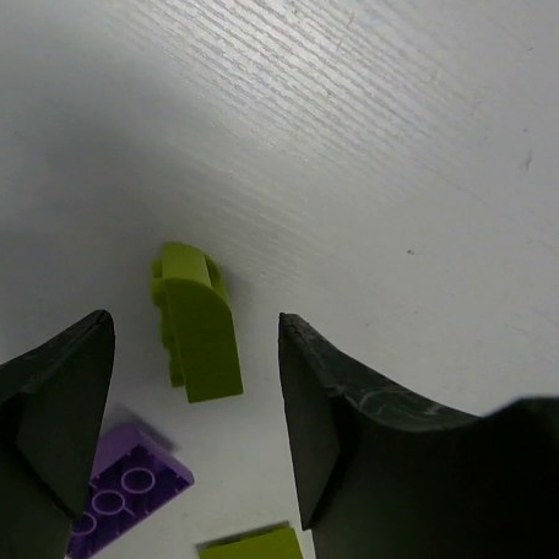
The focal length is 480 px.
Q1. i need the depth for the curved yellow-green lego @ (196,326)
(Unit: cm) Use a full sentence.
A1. The distance between the lens and the curved yellow-green lego @ (196,326) is 15.2 centimeters.

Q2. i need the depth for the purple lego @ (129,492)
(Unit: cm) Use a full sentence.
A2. The distance between the lens and the purple lego @ (129,492) is 19.0 centimeters.

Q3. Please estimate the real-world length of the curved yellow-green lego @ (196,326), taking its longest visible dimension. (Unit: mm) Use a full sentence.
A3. End to end, the curved yellow-green lego @ (196,326) spans about 55 millimeters.

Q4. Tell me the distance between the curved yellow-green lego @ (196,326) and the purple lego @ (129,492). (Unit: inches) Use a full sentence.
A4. The direct distance between the curved yellow-green lego @ (196,326) and the purple lego @ (129,492) works out to 3.3 inches.

